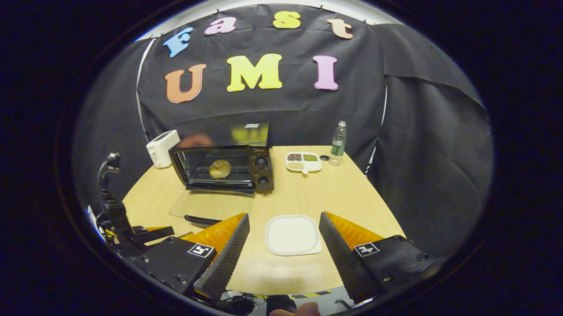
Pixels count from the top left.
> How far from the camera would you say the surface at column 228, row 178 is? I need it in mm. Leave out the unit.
484
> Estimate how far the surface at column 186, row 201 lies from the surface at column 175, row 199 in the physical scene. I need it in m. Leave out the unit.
0.061
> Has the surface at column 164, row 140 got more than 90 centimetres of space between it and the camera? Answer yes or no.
no
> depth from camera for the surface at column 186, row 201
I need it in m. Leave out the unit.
0.412
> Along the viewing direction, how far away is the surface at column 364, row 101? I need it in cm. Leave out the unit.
78.1
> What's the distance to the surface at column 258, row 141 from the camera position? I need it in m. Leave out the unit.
0.395
